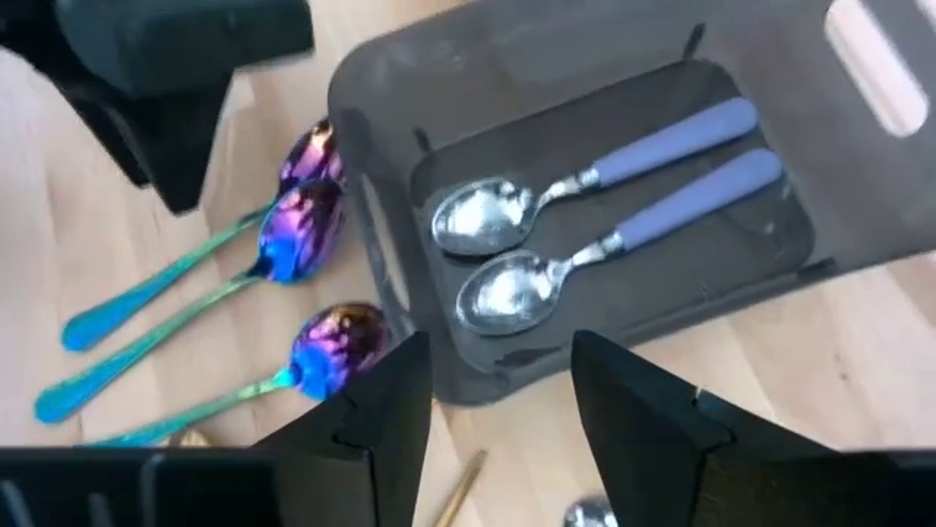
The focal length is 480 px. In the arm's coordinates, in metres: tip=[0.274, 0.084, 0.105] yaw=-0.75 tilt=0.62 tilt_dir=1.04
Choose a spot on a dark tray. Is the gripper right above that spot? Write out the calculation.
Dark tray: at (585, 88)
Where the gripper would land: (525, 364)
Gap right in the picture ~ 0.035 m
Gap up in the picture ~ 0.141 m
Picture right, in the arm's axes = (cos(yaw), sin(yaw)) = (cos(-0.75), sin(-0.75)) = (0.732, -0.682)
Picture up, in the arm's axes = (-sin(yaw), cos(yaw)) = (0.682, 0.732)
Move = gap right * picture right + gap up * picture up = 0.035 * (0.732, -0.682) + 0.141 * (0.682, 0.732) = (0.122, 0.079) m
New position = tip + move = (0.274, 0.084) + (0.122, 0.079) = (0.396, 0.163) m
Distance to move = sqrt(0.122**2 + 0.079**2) = 0.145 m
Lined up (within 0.02 m)? 0.145 >= 0.02, so no
